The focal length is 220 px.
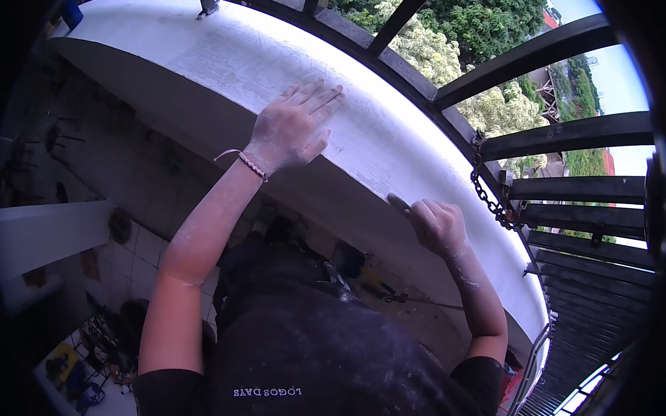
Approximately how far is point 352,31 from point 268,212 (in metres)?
1.235

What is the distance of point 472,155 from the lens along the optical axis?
0.956 ft

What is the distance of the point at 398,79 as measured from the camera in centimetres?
25.9

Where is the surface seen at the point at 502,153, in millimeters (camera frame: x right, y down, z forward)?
(256, -82, 249)

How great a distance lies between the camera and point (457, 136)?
0.944 ft

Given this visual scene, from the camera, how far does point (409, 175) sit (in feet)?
1.184

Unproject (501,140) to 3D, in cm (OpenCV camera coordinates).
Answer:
(25.8, -10.2, 24.9)

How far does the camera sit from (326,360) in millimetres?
172

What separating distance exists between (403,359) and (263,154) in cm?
30.7

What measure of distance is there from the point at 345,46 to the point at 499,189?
35.1cm

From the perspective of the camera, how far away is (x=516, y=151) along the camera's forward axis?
0.743 ft

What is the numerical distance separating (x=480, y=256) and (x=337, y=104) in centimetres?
47.1

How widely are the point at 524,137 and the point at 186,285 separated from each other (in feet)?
1.676

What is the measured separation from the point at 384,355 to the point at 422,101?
0.327 meters

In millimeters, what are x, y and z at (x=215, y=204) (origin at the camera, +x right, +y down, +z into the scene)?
(-158, -5, 266)

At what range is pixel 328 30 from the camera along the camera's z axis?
0.229 meters

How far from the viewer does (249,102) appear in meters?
0.285

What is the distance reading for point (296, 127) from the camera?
27.9cm
